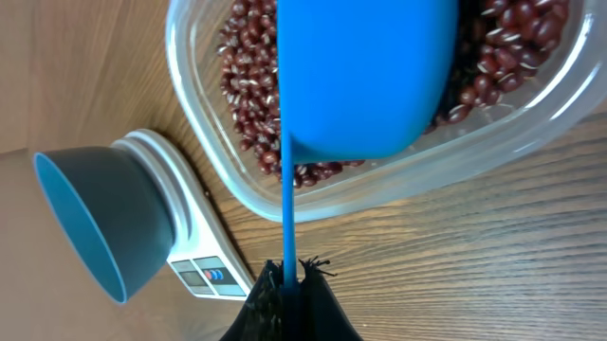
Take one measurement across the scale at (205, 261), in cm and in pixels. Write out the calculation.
Actual span ≈ 21.5 cm
Opposite edges: (133, 132), (225, 298)
Span in pixels = √((225 - 133)² + (298 - 132)²) = 190 px
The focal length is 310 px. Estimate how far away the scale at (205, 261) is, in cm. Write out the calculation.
Distance = focal length · actual span / span in pixels = 310 · 21.5 / 190 = 35.1 cm
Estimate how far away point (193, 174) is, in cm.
31.5
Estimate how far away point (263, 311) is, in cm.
6.4
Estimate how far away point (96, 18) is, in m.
0.341
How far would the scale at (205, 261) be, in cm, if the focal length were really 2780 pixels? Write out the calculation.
Distance = focal length · actual span / span in pixels = 2780 · 21.5 / 190 = 314.6 cm
